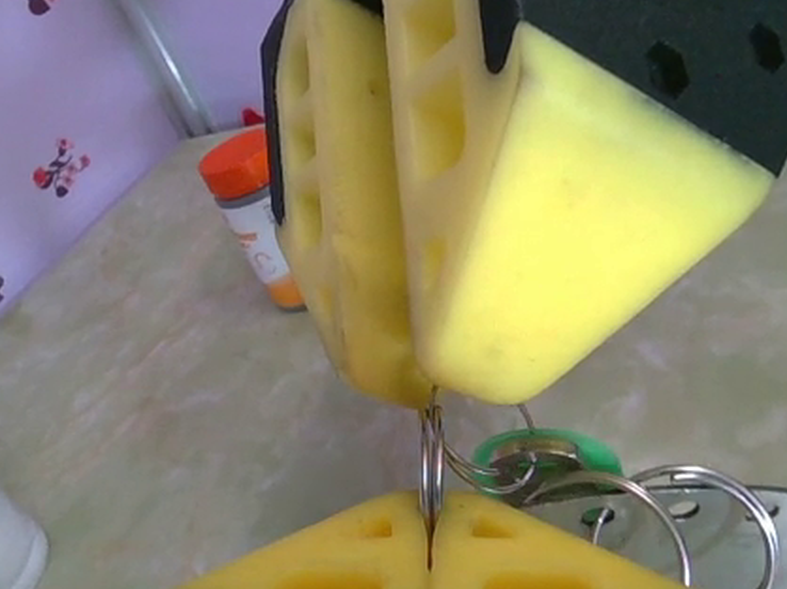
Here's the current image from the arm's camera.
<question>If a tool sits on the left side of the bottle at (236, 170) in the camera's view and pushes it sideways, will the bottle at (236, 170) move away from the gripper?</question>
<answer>No.</answer>
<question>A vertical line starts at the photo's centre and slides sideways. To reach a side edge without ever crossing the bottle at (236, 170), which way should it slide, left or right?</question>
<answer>Right.</answer>
